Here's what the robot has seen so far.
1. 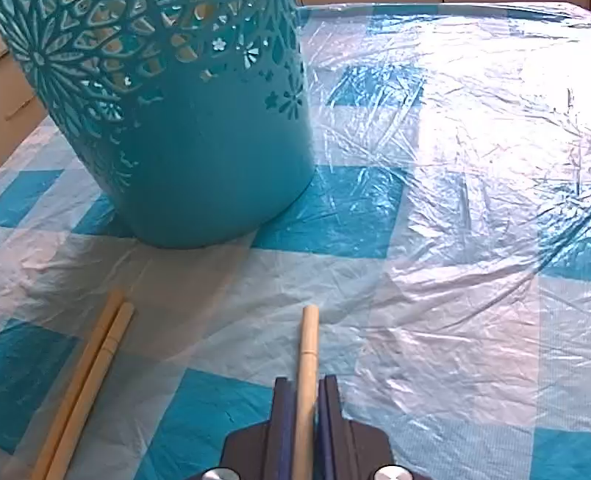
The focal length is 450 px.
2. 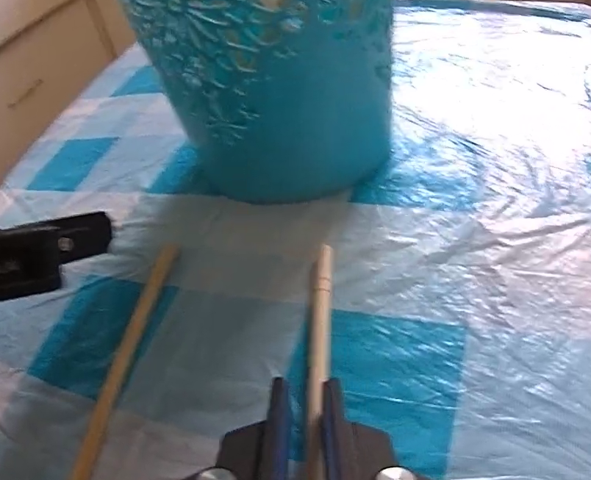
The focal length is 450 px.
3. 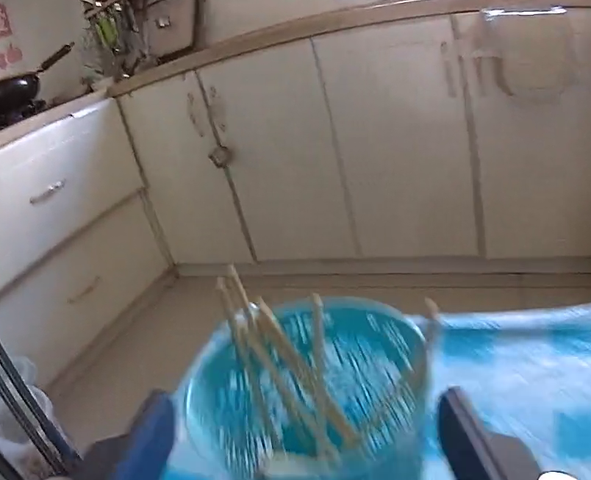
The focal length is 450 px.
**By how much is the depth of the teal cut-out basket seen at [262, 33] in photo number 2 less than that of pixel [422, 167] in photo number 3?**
1012 millimeters.

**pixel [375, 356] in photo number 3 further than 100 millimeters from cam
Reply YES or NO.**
YES.

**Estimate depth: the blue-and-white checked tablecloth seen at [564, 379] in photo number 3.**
344 millimeters.

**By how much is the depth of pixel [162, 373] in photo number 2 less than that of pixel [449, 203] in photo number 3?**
1019 millimeters.

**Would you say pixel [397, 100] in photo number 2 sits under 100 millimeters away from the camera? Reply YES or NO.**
NO.

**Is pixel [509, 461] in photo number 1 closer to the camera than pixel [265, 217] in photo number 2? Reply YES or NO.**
YES.

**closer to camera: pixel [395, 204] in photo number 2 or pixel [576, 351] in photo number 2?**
Pixel [576, 351] in photo number 2.

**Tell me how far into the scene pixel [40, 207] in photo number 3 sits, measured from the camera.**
1132 millimeters.

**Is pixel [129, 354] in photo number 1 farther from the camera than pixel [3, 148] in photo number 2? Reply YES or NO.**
NO.

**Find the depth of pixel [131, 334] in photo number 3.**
1454 millimeters.

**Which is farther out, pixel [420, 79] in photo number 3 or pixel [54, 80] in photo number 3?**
Pixel [54, 80] in photo number 3.

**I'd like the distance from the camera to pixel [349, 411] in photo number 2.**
128 millimeters.

